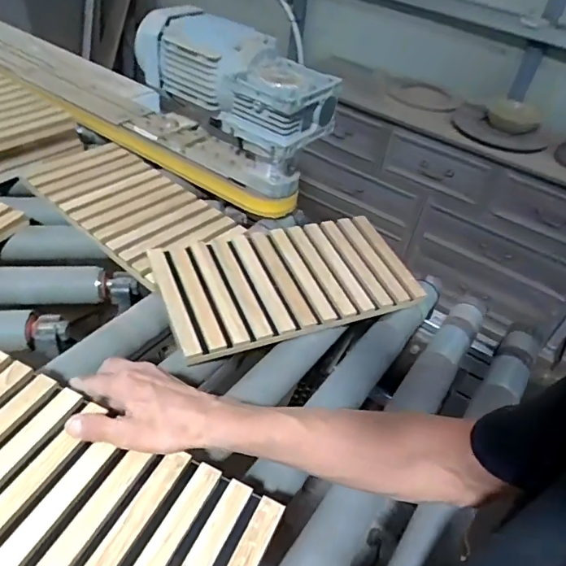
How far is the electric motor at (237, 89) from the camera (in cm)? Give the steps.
Edges: (142, 18), (328, 133)
True size: about 36.0 cm
Apparent size = sqrt((328 - 142)^2 + (133 - 18)^2) = 219 px
Focal length: about 480 px
Depth = focal length * true size / apparent size = 480 * 36.0 / 219 = 78.9 cm
